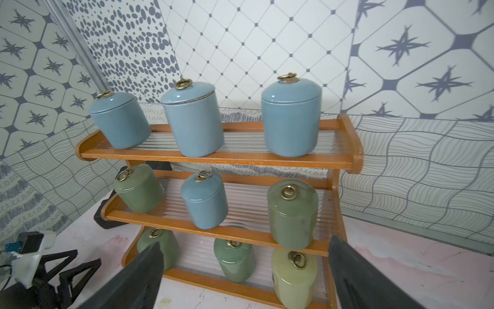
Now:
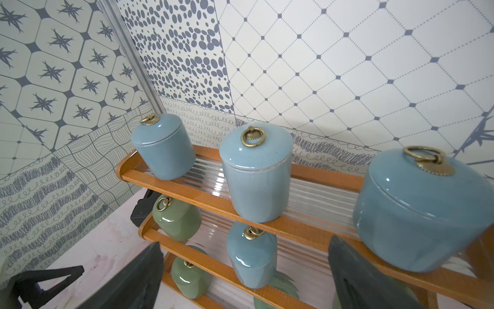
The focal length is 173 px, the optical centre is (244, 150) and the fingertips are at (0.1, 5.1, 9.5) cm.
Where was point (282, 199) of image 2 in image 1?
[214, 135]
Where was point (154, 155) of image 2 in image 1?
[110, 124]
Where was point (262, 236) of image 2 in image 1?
[209, 178]
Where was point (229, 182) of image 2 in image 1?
[172, 123]
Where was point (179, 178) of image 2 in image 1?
[136, 147]
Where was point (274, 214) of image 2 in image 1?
[211, 149]
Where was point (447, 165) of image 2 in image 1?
[295, 78]
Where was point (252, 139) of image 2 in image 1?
[182, 85]
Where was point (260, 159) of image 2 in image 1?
[188, 94]
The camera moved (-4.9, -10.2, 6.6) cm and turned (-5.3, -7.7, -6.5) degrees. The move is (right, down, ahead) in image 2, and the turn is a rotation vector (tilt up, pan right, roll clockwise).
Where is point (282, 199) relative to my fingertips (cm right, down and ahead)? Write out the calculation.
In image 1: (214, 135)
Lens distortion: small
Without the rotation = (214, 135) rotated by (5.3, 7.7, 6.5) degrees = (240, 117)
Parallax in y = 117 − 199 = -82 px
Pixels from centre = 117 − 150 = -33 px
Depth = (focal length × move down − pixels from centre × move ahead) / parallax = (173 × (-10.2) − (-33) × 6.6) / (-82) = (-1764.6 − (-217.8)) / (-82) = -1546.8 / (-82) = 18.9 cm
Right of the camera ≈ 4.1 cm
Down from the camera ≈ 5.0 cm
Offset = (right, down, depth) − fingertips = (4.1, 5.0, 18.9) − (0.1, 5.1, 9.5) = (4.0, -0.1, 9.4) cm
Would the fingertips close on that exact spot? no
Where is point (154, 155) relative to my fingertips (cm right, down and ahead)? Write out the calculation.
In image 1: (110, 124)
Lens distortion: small
Without the rotation = (110, 124) rotated by (5.3, 7.7, 6.5) degrees = (146, 97)
Parallax in y = 97 − 155 = -58 px
Pixels from centre = 97 − 150 = -53 px
Depth = (focal length × move down − pixels from centre × move ahead) / parallax = (173 × (-10.2) − (-53) × 6.6) / (-58) = (-1764.6 − (-349.8)) / (-58) = -1414.8 / (-58) = 24.4 cm
Right of the camera = (x − centre x) × depth / focal length = (154 − 244) × 24.4 / 173 = -12.7 cm
Down from the camera = (y − centre y) × depth / focal length = (155 − 150) × 24.4 / 173 = 0.7 cm
Offset = (right, down, depth) − fingertips = (-12.7, 0.7, 24.4) − (0.1, 5.1, 9.5) = (-12.8, -4.4, 14.9) cm
Would the fingertips close on that exact spot? no
